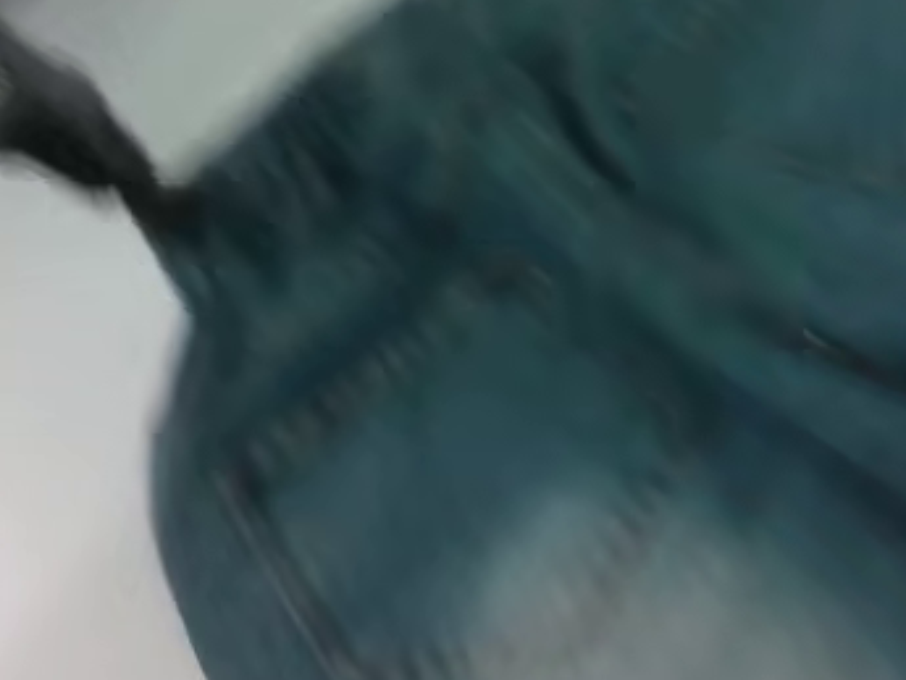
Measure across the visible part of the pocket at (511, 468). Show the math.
Real span ~ 12.5 cm
Edge pixels: (300, 632), (651, 360)
Apparent span = sqrt((651 - 300)**2 + (632 - 360)**2) = 444 px
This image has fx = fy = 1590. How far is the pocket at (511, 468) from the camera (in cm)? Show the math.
Distance from the camera = focal length * real span / apparent span = 1590 * 12.5 / 444 = 44.8 cm
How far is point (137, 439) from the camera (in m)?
0.573
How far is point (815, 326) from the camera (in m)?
0.406
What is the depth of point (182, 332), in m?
0.589
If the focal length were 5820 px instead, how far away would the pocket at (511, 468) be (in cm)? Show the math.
Distance from the camera = focal length * real span / apparent span = 5820 * 12.5 / 444 = 163.9 cm
